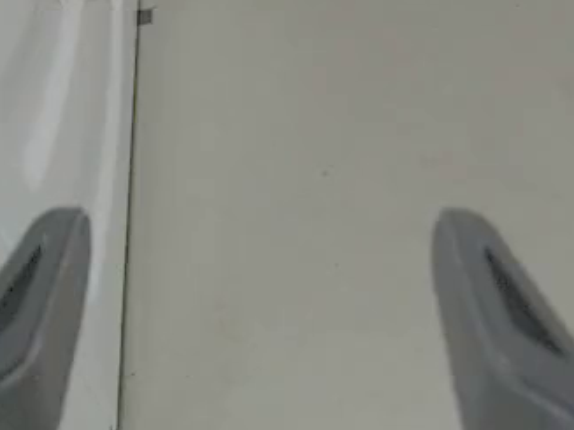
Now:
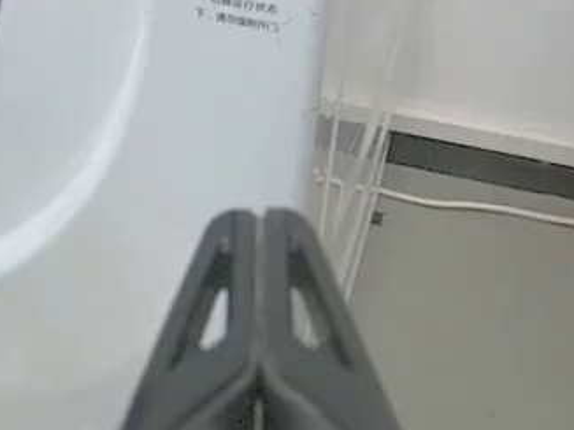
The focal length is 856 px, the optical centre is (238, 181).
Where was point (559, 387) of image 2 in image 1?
[390, 120]
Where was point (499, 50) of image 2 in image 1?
out of view
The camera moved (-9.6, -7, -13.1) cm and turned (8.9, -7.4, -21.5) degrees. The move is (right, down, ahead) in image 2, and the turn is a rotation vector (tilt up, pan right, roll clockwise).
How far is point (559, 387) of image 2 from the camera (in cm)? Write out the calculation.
In image 1: (390, 120)
Lens distortion: small
Without the rotation = (390, 120) rotated by (-8.9, 7.4, 21.5) degrees = (493, 334)
Shift in x = 493 - 559 = -66 px
Pixels from centre = 493 - 238 = 255 px
Depth = (focal length * move right - pixels from centre * move ahead) / shift = (856 * (-9.6) - 255 * (-13.1)) / (-66) = (-8217.6 - (-3340.5)) / (-66) = -4877.1 / (-66) = 73.9 cm
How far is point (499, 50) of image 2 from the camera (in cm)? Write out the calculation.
In image 1: out of view, so can't triangulate
Depth: about 83.6 cm
